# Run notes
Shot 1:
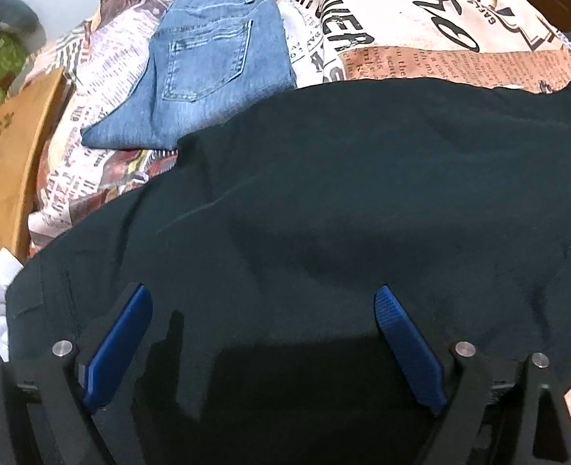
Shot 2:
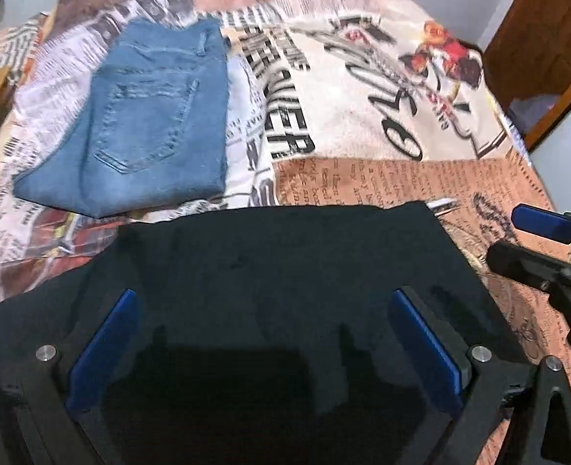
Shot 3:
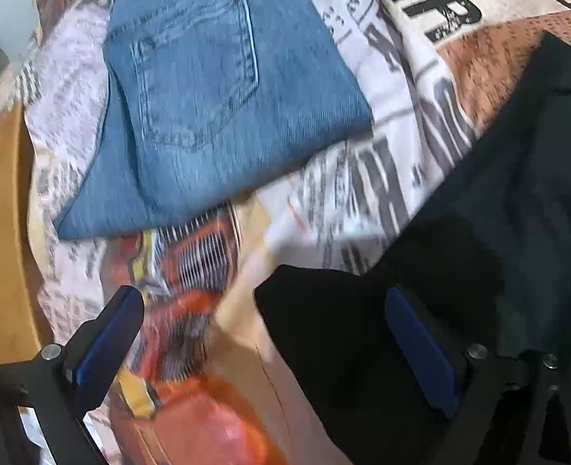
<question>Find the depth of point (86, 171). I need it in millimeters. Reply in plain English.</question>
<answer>Looking through the camera, point (86, 171) is about 201mm away.</answer>
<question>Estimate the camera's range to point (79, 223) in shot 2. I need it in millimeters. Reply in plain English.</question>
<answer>The image puts point (79, 223) in shot 2 at a depth of 252mm.</answer>
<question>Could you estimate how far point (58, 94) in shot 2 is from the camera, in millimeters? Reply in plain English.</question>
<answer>The distance from the camera to point (58, 94) in shot 2 comes out to 288mm.</answer>
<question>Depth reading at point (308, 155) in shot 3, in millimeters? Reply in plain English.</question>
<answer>The distance from the camera to point (308, 155) in shot 3 comes out to 145mm.</answer>
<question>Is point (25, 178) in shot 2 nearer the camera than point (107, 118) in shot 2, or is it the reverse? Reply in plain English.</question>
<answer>Comparing point (25, 178) in shot 2 and point (107, 118) in shot 2, the smaller distance from the camera belongs to point (25, 178) in shot 2.</answer>
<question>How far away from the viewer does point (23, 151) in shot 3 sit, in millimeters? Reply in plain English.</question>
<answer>Along the camera's viewing axis, point (23, 151) in shot 3 is 328mm out.</answer>
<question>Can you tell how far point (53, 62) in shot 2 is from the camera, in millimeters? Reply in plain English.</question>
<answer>Measured from the camera, point (53, 62) in shot 2 is 298mm away.</answer>
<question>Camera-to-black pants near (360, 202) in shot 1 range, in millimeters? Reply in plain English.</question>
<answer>The camera sees the black pants near (360, 202) in shot 1 at a depth of 129mm.</answer>
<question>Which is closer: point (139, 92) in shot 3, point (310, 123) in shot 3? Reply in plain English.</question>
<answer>For point (139, 92) in shot 3 versus point (310, 123) in shot 3, closer to the camera is point (310, 123) in shot 3.</answer>
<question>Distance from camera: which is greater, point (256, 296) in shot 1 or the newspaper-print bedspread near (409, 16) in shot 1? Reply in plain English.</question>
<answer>Of point (256, 296) in shot 1 and the newspaper-print bedspread near (409, 16) in shot 1, the more remote from the camera is the newspaper-print bedspread near (409, 16) in shot 1.</answer>
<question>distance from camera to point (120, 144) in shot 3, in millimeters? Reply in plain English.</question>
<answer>Judging by eye, point (120, 144) in shot 3 is 198mm from the camera.</answer>
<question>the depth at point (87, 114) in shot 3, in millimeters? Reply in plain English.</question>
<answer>The depth of point (87, 114) in shot 3 is 231mm.</answer>
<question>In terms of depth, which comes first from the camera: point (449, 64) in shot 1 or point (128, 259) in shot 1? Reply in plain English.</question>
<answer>Comparing point (449, 64) in shot 1 and point (128, 259) in shot 1, the smaller distance from the camera belongs to point (128, 259) in shot 1.</answer>
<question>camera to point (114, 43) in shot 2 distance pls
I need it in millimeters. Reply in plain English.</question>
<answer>Point (114, 43) in shot 2 sits 314mm from the camera.</answer>
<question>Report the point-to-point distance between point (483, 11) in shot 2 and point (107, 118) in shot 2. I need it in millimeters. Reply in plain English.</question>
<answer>Measured point to point, point (483, 11) in shot 2 and point (107, 118) in shot 2 are 2373mm apart.</answer>
